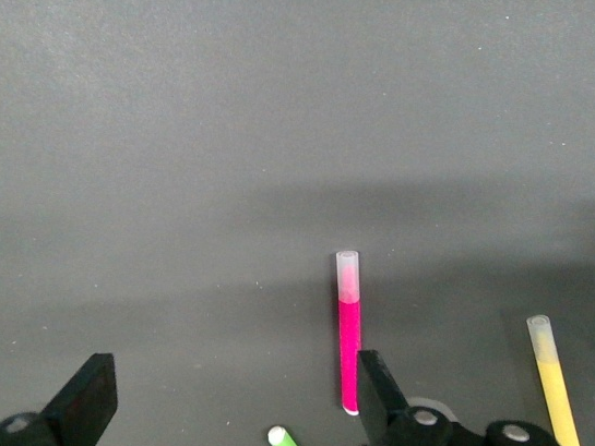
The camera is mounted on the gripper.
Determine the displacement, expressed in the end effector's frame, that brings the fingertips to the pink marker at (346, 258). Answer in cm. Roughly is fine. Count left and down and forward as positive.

[-7, -2, 14]

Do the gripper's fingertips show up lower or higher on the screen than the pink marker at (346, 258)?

lower

